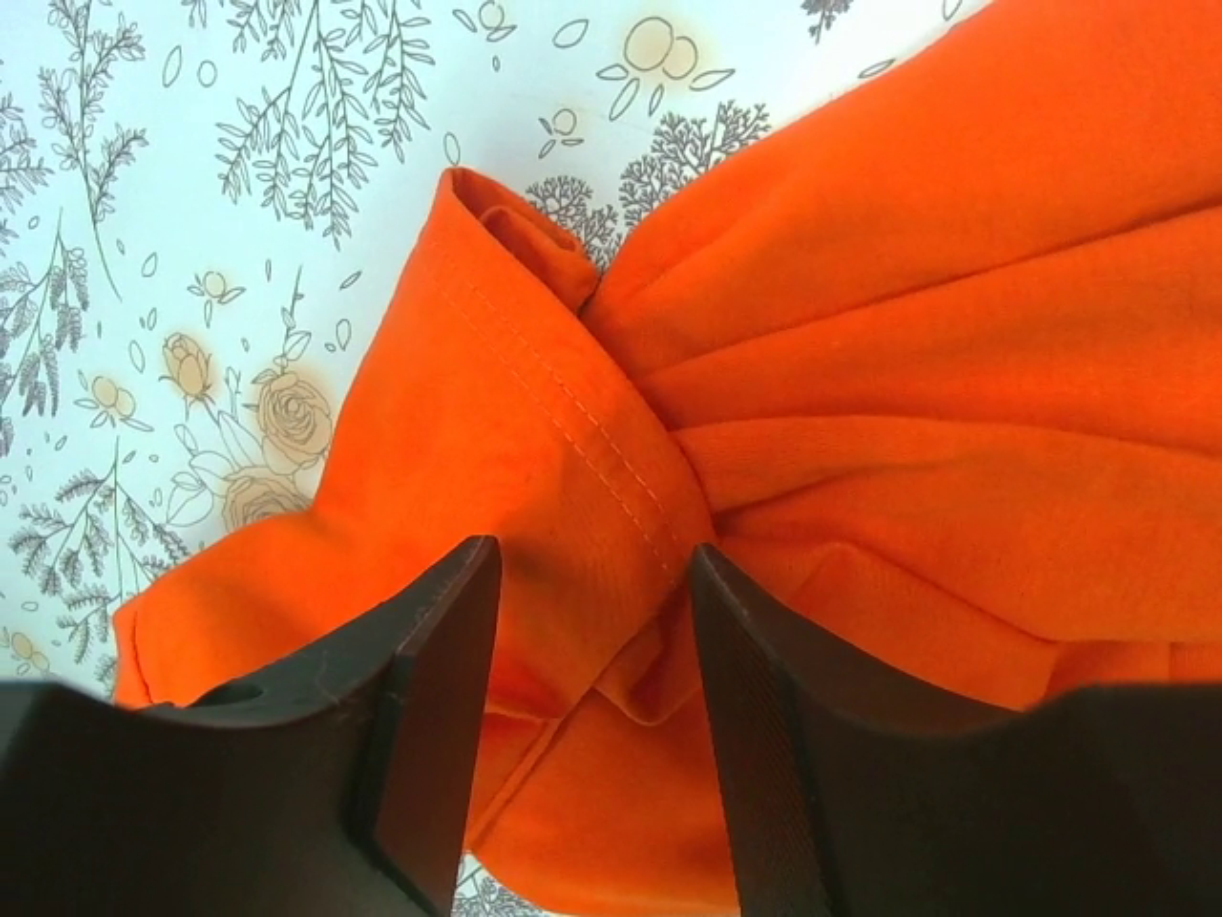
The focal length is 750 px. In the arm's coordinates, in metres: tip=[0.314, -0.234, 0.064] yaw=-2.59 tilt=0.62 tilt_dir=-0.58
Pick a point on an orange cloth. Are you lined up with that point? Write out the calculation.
Orange cloth: pixel (902, 362)
Going straight down, the gripper lands at: (589, 555)
Error right in the picture ≈ 0.055 m
Error up in the picture ≈ 0.039 m
Picture right, in the arm's axes = (cos(yaw), sin(yaw)) = (cos(-2.59), sin(-2.59)) = (-0.852, -0.524)
Picture up, in the arm's axes = (-sin(yaw), cos(yaw)) = (0.524, -0.852)
Move = error right * picture right + error up * picture up = 0.055 * (-0.852, -0.524) + 0.039 * (0.524, -0.852) = (-0.026, -0.062) m
Goal = tip + move = (0.314, -0.234) + (-0.026, -0.062) = (0.288, -0.296) m
Distance to move = sqrt((-0.026)^2 + (-0.062)^2) = 0.067 m
Lined up (within 0.02 m)? 0.067 >= 0.02, so no
